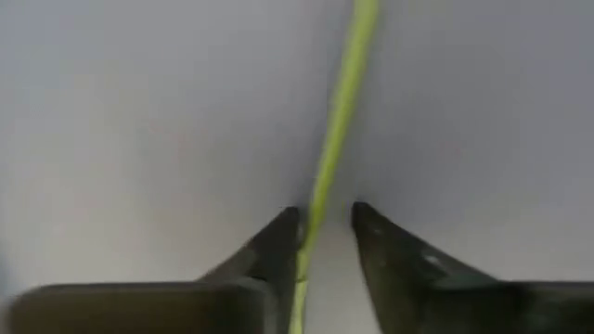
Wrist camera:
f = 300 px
From where the camera is, is the surface at column 444, row 179 the more distant one compared to the surface at column 31, row 269?
A: No
B: Yes

A

From the camera's viewpoint, is the surface at column 515, row 46 closer in than the surface at column 47, row 219?
A: No
B: Yes

B

What's the camera depth reading for the surface at column 475, row 116?
A: 8.9 cm
B: 13.0 cm

A

For this image, determine the depth of the surface at column 160, row 99.
A: 5.4 cm
B: 1.7 cm
C: 9.8 cm
D: 3.0 cm

C

From this vantage point, how far off is the surface at column 380, row 81?
A: 12.5 cm
B: 17.6 cm
C: 8.9 cm

C

